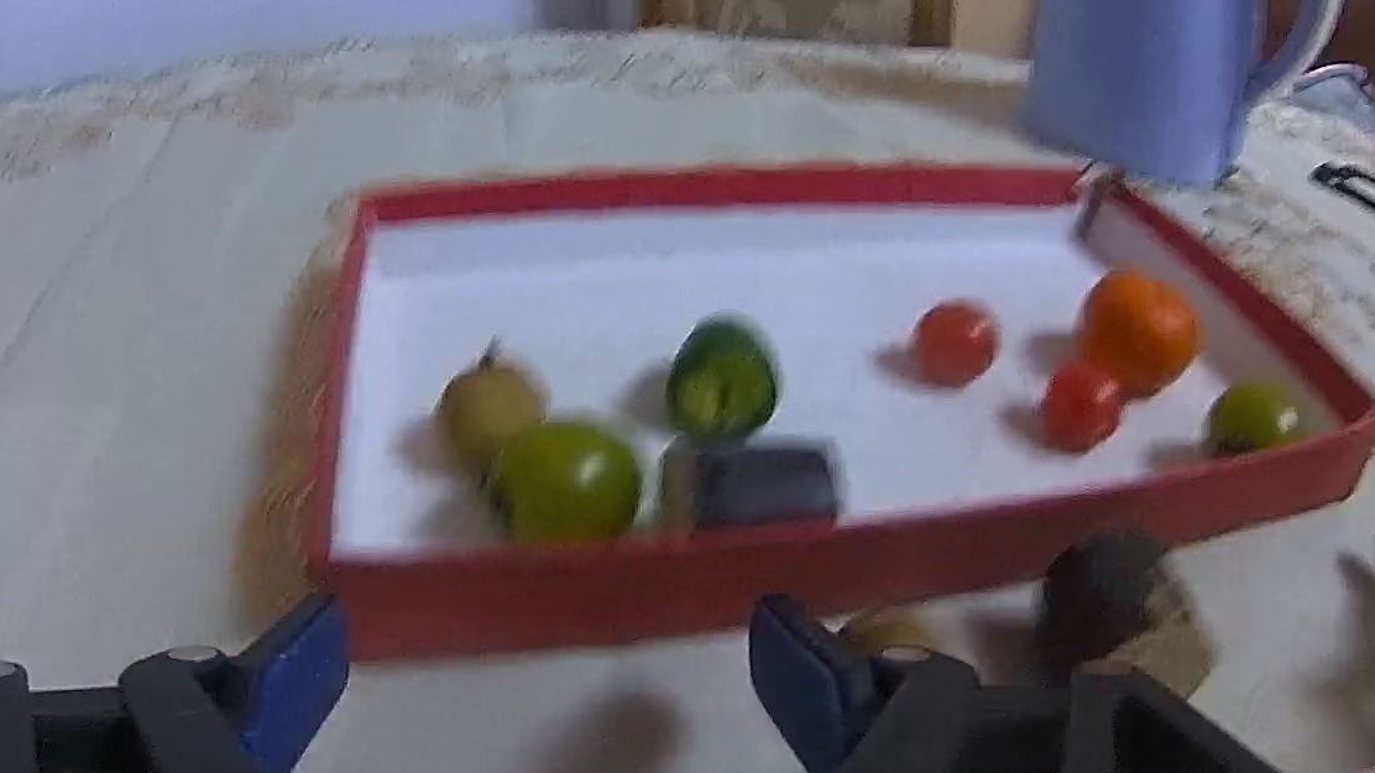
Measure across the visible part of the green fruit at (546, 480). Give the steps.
Actual size ≈ 3.3 cm
Opposite edges: (491, 480), (641, 480)
Size in the image = 641 - 491 = 150 px
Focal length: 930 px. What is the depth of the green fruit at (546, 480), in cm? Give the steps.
Depth = focal length · actual size / size in the image = 930 · 3.3 / 150 = 20.5 cm
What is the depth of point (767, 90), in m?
0.566
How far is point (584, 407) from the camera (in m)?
0.267
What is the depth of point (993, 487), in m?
0.235
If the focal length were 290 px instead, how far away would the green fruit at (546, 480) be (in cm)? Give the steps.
Depth = focal length · actual size / size in the image = 290 · 3.3 / 150 = 6.4 cm
